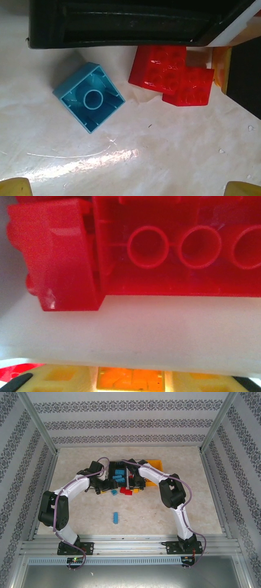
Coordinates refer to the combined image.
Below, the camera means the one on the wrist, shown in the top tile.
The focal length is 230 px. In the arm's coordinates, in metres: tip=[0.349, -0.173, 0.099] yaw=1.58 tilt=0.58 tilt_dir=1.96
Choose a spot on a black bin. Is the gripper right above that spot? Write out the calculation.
Black bin: pixel (118, 18)
Where the gripper would land: (65, 129)
Offset right in the picture ~ 0.020 m
Offset up in the picture ~ 0.071 m
Picture right, in the arm's axes = (cos(yaw), sin(yaw)) = (cos(1.58), sin(1.58)) = (-0.009, 1.000)
Picture up, in the arm's axes = (-sin(yaw), cos(yaw)) = (-1.000, -0.009)
Move = offset right * picture right + offset up * picture up = 0.020 * (-0.009, 1.000) + 0.071 * (-1.000, -0.009) = (-0.071, 0.019) m
Goal = tip + move = (0.349, -0.173) + (-0.071, 0.019) = (0.278, -0.154) m
Length of the move = sqrt((-0.071)**2 + 0.019**2) = 0.073 m
Lined up (within 0.02 m)? 0.073 >= 0.02, so no
